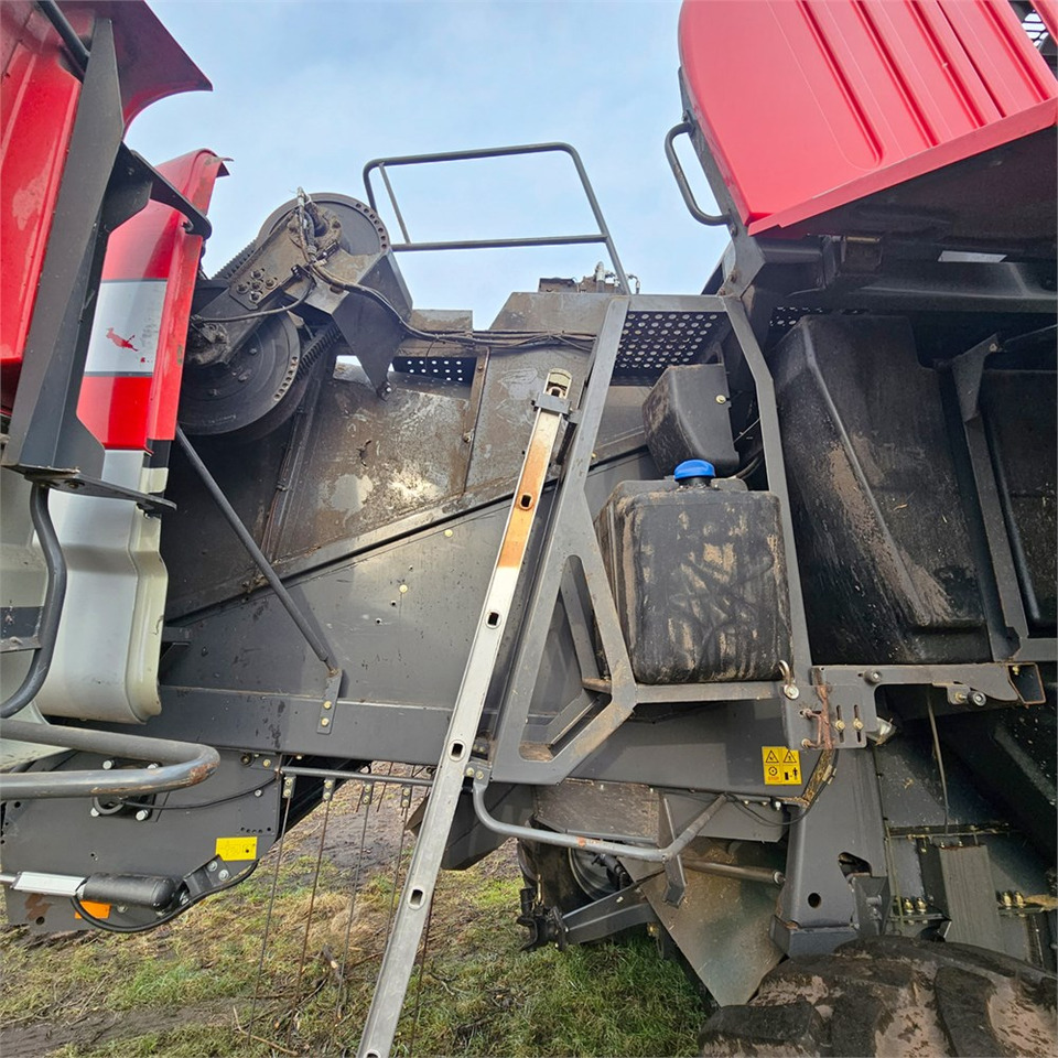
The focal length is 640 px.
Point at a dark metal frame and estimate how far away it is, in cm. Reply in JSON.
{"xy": [589, 557], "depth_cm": 192.2}
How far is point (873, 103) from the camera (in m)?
2.05
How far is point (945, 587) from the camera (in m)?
1.94
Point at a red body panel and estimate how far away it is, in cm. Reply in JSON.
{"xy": [117, 332], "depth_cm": 202.4}
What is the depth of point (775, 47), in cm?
207.3
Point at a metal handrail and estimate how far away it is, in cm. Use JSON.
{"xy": [496, 244], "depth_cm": 300.4}
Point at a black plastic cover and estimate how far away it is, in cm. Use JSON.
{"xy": [875, 497], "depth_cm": 195.9}
